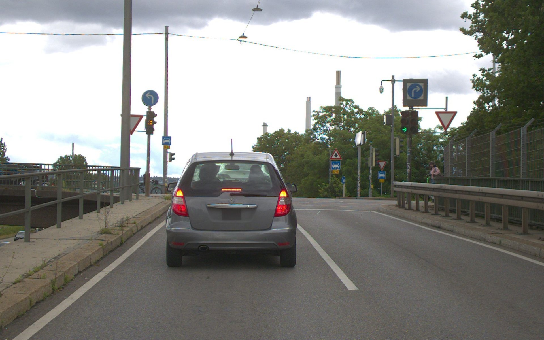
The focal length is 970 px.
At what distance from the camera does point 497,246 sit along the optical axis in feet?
55.3

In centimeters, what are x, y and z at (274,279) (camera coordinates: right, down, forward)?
(5, 137, 1185)

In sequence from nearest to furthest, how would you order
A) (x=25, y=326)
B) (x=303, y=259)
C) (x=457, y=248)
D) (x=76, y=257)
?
(x=25, y=326)
(x=76, y=257)
(x=303, y=259)
(x=457, y=248)

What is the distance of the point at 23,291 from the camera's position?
31.5 ft

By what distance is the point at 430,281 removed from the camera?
1192 centimetres

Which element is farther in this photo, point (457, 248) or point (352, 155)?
point (352, 155)

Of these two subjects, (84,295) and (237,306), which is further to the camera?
(84,295)

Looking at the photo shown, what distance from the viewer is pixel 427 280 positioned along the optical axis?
12.0m

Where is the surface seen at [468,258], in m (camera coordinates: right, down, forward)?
(3.00, 1.38, 14.70)

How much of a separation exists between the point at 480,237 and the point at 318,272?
7160mm

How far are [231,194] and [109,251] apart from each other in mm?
2602

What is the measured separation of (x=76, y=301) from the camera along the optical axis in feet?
32.5

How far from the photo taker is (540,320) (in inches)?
359

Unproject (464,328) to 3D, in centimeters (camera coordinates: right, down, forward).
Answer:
(174, 143, 866)

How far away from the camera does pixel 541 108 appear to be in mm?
23672

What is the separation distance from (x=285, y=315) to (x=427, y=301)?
1727 millimetres

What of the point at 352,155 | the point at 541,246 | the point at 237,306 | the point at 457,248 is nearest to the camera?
the point at 237,306

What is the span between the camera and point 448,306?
9898mm

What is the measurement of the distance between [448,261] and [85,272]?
17.7ft

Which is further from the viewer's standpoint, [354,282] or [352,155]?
[352,155]

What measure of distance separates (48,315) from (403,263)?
6.17m

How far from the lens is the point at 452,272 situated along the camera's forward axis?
505 inches

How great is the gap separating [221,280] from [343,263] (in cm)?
263
